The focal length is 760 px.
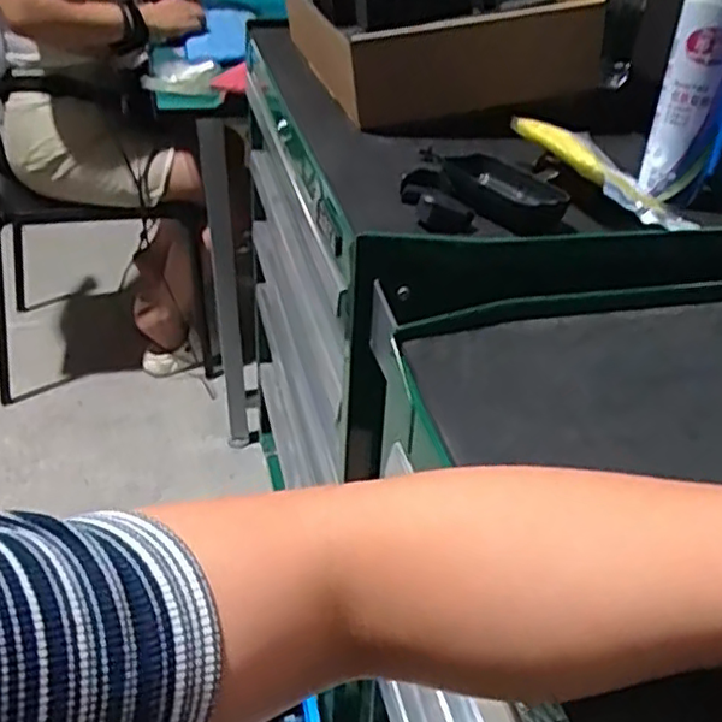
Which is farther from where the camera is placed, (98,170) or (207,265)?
(207,265)

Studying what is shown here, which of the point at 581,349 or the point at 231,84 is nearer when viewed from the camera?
the point at 581,349

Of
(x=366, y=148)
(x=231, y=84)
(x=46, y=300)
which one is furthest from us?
(x=46, y=300)

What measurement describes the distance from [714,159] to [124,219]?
137.5 centimetres

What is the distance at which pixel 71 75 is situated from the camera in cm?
165.7

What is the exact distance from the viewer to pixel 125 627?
21.7 centimetres

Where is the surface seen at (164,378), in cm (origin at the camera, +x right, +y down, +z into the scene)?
(-49.7, 4.6, 195.8)

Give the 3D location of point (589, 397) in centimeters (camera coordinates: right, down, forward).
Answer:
(12.8, 2.1, 42.2)

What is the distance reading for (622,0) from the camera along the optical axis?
32.45 inches

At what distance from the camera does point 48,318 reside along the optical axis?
220.7 cm

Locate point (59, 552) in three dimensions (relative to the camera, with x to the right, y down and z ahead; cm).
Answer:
(-8.7, 5.6, 22.2)

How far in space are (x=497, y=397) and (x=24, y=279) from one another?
1.919 metres

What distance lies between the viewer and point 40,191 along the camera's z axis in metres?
1.700

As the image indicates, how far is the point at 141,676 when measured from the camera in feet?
0.700

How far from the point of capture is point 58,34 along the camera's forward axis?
61.76 inches

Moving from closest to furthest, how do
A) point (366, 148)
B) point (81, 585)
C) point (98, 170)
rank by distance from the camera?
point (81, 585)
point (366, 148)
point (98, 170)

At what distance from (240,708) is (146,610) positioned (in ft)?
0.163

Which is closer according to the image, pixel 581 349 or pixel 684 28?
pixel 581 349

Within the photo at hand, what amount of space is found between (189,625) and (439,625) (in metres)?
0.078

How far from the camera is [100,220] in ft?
5.678

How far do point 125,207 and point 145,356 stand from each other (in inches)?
16.33

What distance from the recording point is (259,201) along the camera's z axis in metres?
1.187

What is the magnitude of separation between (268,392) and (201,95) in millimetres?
510
